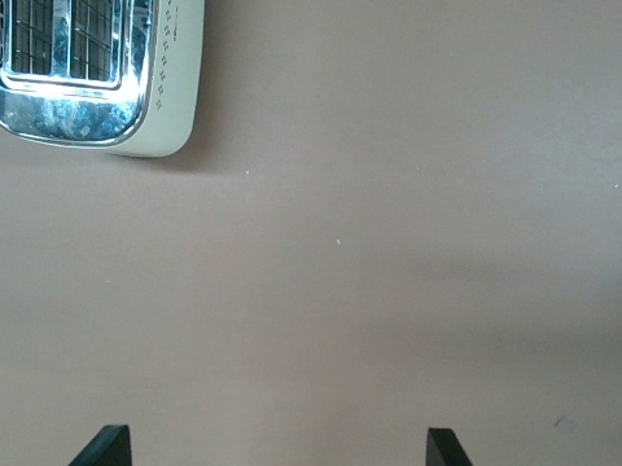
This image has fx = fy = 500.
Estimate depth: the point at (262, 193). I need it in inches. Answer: 24.2 inches.
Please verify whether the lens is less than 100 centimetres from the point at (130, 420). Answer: Yes.
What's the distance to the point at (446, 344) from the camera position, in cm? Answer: 62.1 centimetres.
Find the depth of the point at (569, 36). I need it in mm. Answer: 588 millimetres.
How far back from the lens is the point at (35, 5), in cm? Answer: 45.7 centimetres.
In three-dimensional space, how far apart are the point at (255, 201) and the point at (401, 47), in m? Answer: 0.246 metres.
